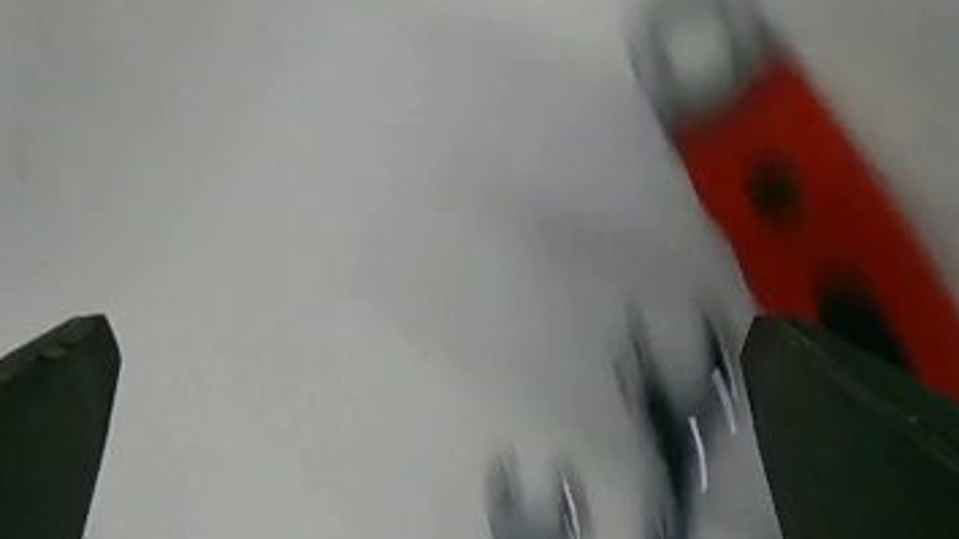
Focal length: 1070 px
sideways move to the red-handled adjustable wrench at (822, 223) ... Right 8.0 cm.
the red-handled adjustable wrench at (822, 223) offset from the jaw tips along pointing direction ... 5.5 cm.
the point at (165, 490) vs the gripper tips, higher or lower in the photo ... Lower.
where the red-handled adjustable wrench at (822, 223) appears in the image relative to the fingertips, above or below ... Above.
